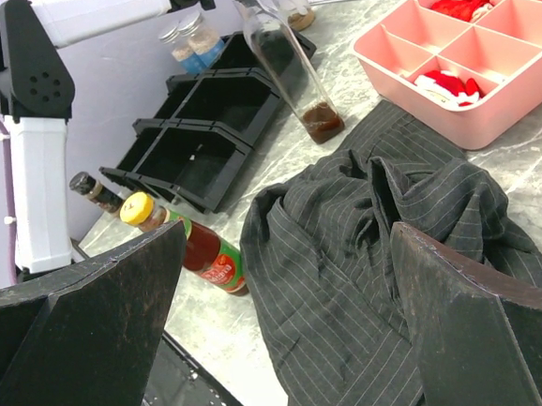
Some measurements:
### Hey, how wide's the yellow cap at <138, 205> in centimeters? No need to be exact. Spell it out.
Three centimetres

### need distance the dark striped cloth at <315, 235> to the yellow cap at <138, 205>
I need it in centimeters. No need to be exact. Spell it out.
Nineteen centimetres

### what depth is the yellow cap at <138, 205> at
I need it in centimeters. No need to be exact. Spell it out.
Thirty-six centimetres

